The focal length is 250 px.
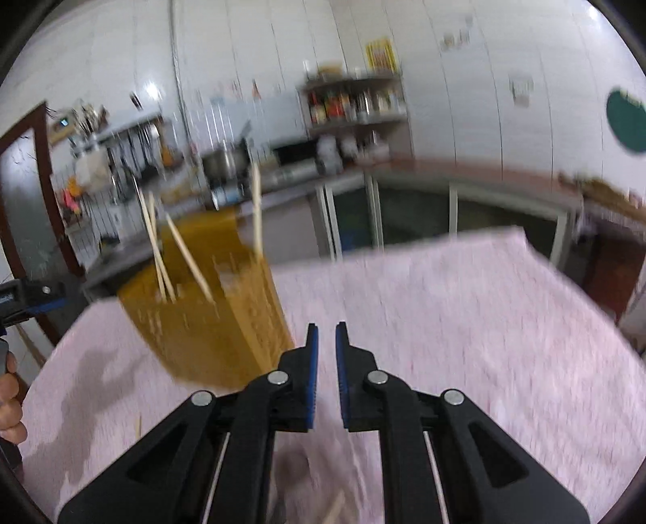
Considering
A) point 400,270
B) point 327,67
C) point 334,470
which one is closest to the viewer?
point 334,470

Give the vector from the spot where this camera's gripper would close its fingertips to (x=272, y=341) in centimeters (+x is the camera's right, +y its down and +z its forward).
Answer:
(-4.4, 2.8, 6.9)

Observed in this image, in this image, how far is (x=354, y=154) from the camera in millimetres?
1636

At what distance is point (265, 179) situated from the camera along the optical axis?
105.9cm

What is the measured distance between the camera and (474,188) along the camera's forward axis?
824mm

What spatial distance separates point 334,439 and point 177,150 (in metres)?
1.506

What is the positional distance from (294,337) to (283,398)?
21.8 centimetres

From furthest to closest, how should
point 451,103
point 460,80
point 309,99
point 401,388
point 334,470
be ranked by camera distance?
point 309,99, point 451,103, point 460,80, point 334,470, point 401,388

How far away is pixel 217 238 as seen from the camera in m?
0.218

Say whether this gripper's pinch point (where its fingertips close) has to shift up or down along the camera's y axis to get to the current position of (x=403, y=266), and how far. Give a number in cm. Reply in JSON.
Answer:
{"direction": "up", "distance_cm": 3.4}

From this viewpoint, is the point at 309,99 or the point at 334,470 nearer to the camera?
the point at 334,470

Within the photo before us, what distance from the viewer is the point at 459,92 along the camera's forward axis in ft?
3.505

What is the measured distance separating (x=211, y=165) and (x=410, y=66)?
1426mm

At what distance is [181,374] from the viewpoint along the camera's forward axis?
0.223m

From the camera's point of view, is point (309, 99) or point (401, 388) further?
point (309, 99)

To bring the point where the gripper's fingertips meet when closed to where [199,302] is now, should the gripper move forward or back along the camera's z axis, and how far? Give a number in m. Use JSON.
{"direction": "forward", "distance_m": 0.029}

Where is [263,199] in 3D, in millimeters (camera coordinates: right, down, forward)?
(-256, -277, 1004)

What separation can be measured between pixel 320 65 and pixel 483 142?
1.324 m

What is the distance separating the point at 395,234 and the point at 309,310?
1.154 m

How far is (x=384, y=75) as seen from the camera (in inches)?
50.34

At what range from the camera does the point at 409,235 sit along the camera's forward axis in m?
1.295

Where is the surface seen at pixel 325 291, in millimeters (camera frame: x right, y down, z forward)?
(2, 38, 361)

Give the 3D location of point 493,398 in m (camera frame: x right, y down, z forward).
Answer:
(0.150, 0.118, 0.158)

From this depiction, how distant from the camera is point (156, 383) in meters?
0.234

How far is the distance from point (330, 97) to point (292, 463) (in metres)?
1.854

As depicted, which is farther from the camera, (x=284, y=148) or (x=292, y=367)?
(x=284, y=148)

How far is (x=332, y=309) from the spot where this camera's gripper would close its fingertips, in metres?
0.194
